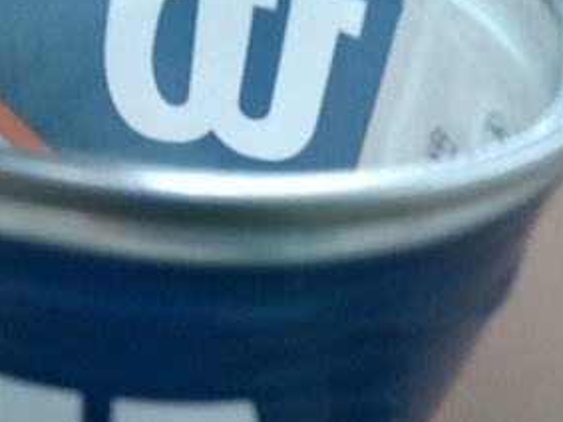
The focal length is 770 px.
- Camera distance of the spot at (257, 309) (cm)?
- ~7.8 centimetres
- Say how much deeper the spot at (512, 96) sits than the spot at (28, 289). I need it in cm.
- ~6.5 centimetres
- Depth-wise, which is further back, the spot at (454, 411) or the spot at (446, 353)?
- the spot at (454, 411)
